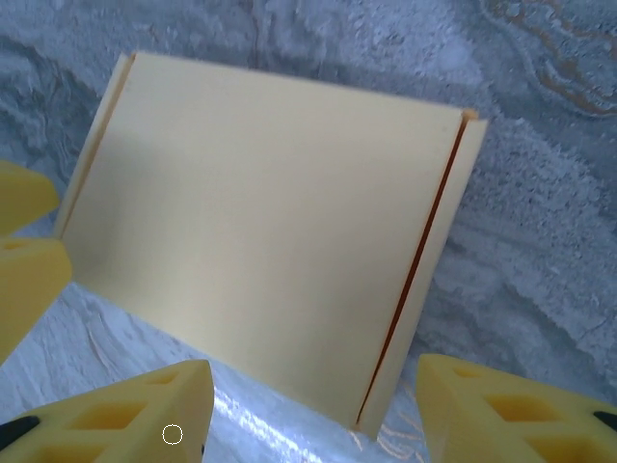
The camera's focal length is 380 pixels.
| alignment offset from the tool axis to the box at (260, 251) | Left by 0.017 meters, up by 0.011 meters. |
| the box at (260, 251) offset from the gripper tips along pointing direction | 0.043 meters. |
